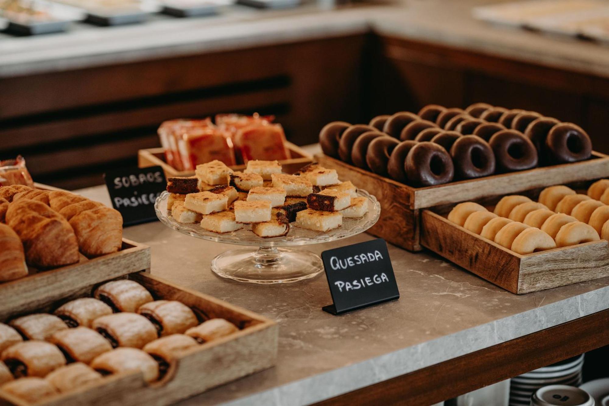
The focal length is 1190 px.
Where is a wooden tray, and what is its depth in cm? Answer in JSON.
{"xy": [171, 171], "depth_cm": 190.0}
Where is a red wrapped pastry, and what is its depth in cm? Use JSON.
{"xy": [205, 147], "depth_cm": 193.9}
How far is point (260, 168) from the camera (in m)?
1.68
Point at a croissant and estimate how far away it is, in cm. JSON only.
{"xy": [42, 234], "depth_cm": 143.2}
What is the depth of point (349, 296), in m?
1.51
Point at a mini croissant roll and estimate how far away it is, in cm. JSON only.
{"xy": [89, 222], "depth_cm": 148.1}
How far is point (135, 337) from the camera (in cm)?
135.7
